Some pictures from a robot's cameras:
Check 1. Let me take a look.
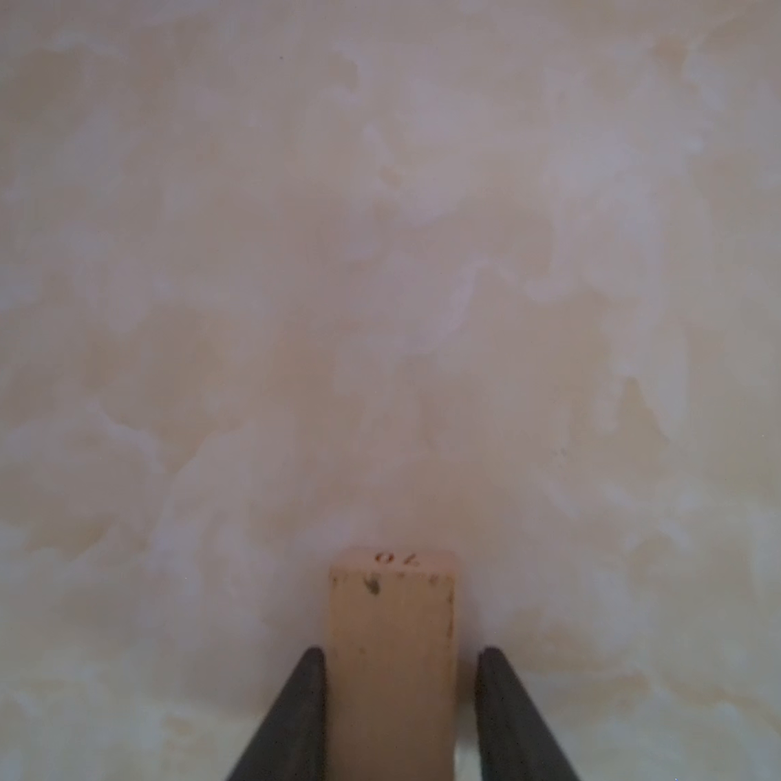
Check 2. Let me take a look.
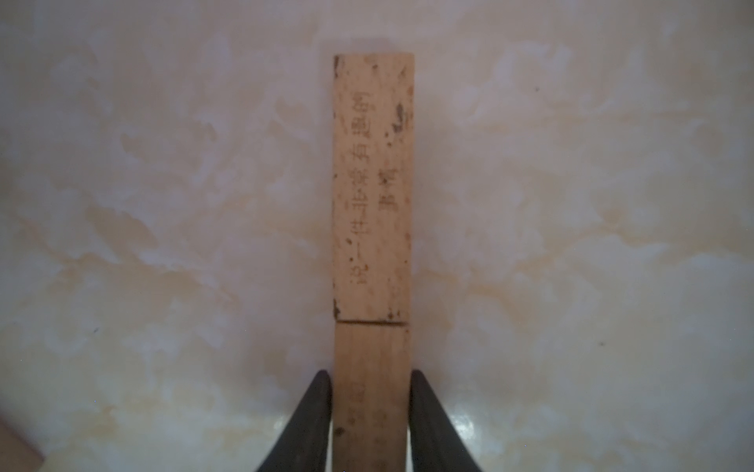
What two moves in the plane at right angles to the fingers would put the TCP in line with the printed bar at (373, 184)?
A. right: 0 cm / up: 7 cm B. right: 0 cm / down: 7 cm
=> A
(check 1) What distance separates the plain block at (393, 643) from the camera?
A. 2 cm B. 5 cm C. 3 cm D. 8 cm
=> D
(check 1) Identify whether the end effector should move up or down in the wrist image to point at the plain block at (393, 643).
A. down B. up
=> B
